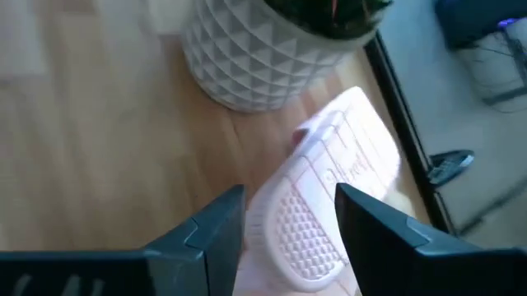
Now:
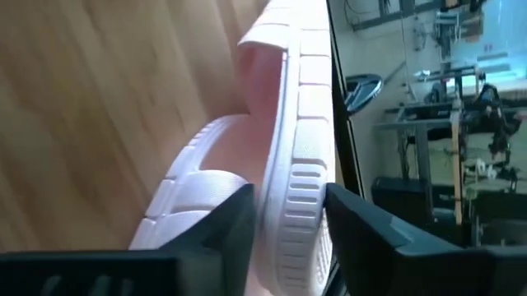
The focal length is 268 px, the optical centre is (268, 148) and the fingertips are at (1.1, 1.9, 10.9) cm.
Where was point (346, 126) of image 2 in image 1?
[433, 197]
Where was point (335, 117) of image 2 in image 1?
[416, 184]
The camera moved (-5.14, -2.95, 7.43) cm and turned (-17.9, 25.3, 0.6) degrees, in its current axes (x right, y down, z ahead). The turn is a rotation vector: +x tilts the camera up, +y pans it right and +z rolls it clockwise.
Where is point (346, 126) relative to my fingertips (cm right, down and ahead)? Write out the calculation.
Match in image 1: (433, 197)
Lens distortion: small
Without the rotation = (433, 197) rotated by (17.9, -25.3, -0.6) degrees = (297, 109)
Disparity in x = 297 - 346 = -49 px
Pixels from centre = 297 - 268 = 29 px
Depth = (focal length * move right - pixels from centre * move ahead) / disparity = (268 * (-5.14) - 29 * 7.43) / (-49) = (-1377.52 - 215.47) / (-49) = -1592.99 / (-49) = 32.5 cm
Right of the camera = (x - centre x) * depth / focal length = (346 - 268) * 32.5 / 268 = 9.5 cm
Down from the camera = (y - centre y) * depth / focal length = (126 - 148) * 32.5 / 268 = -2.7 cm
Offset = (right, down, depth) - fingertips = (9.5, -2.7, 32.5) - (1.1, 1.9, 10.9) = (8.4, -4.6, 21.6) cm
Would closing now pinch that exact spot? no
